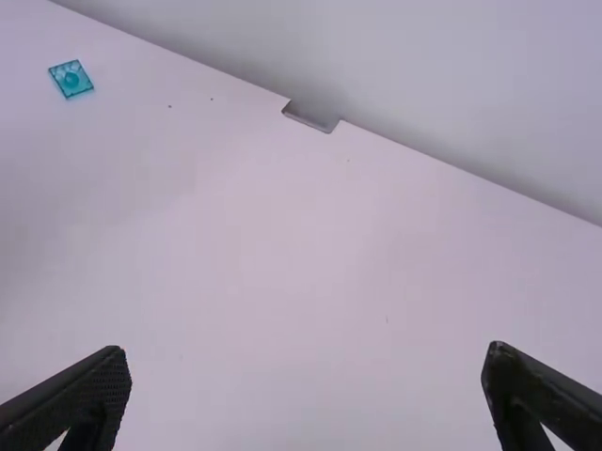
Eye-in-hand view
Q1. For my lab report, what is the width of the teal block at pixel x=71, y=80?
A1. About 3.3cm

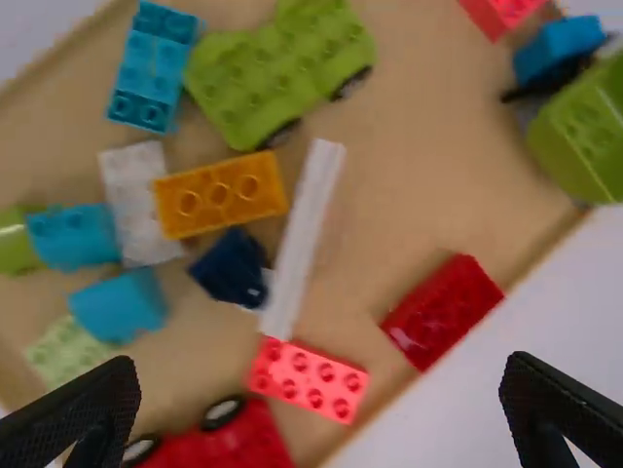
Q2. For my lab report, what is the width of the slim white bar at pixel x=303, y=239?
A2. About 1.6cm

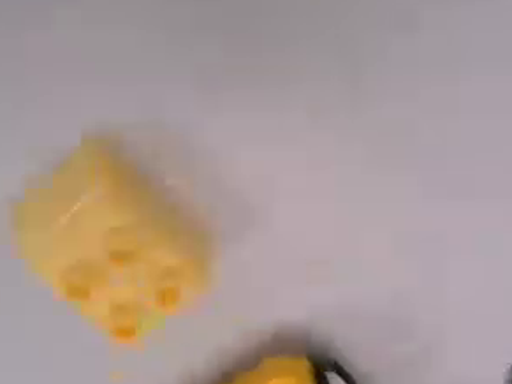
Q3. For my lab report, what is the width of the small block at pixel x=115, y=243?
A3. About 4.9cm

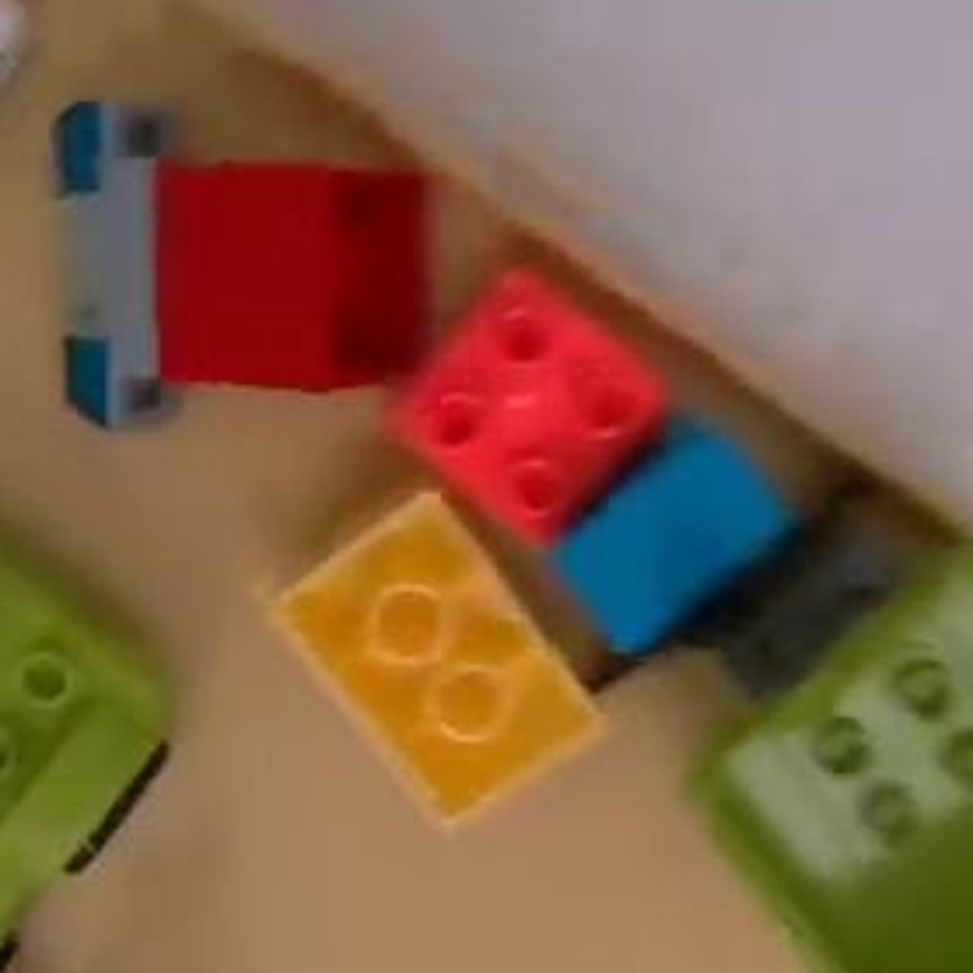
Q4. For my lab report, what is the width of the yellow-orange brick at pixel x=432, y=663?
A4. About 3.4cm

